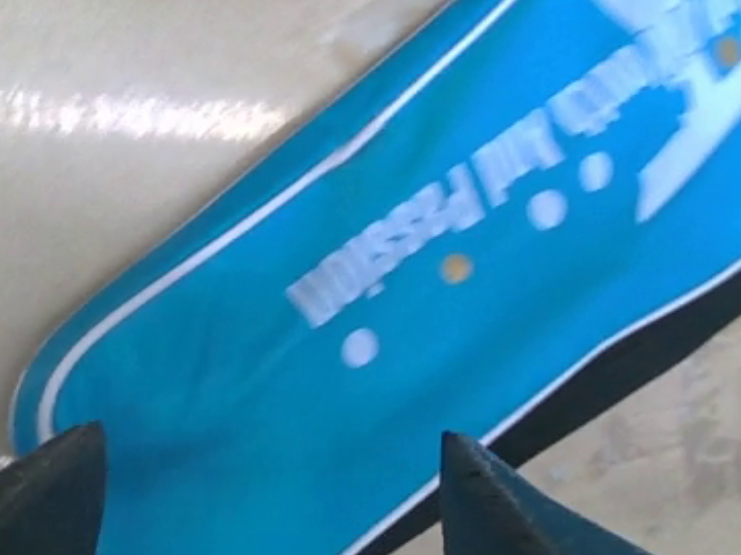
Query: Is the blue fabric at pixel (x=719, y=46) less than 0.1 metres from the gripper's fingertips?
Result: no
